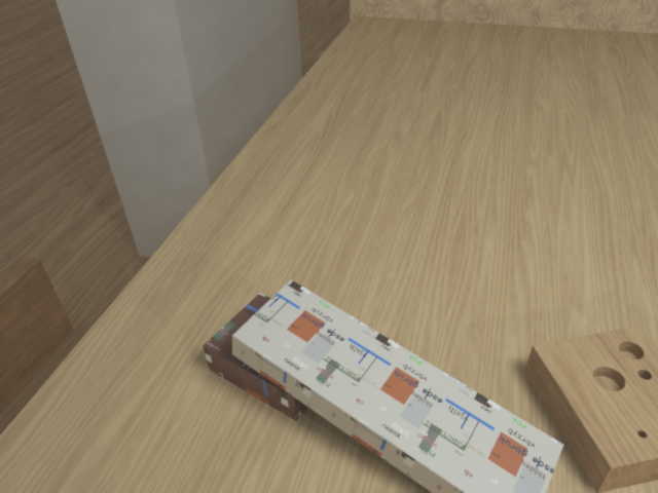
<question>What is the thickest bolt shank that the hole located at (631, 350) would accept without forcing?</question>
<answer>About 1.9 cm</answer>
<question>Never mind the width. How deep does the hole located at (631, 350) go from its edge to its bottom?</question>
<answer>About 1.2 cm</answer>
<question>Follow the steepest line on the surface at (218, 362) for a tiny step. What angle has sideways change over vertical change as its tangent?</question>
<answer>About 0 degrees</answer>
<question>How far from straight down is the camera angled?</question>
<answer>About 51 degrees</answer>
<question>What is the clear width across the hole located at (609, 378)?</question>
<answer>About 2.4 cm</answer>
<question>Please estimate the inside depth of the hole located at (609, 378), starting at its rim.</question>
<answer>About 1.2 cm</answer>
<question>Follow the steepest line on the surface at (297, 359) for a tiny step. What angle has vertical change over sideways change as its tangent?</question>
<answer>About 10 degrees</answer>
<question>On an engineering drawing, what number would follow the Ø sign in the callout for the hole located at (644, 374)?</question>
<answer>About 1.0 cm</answer>
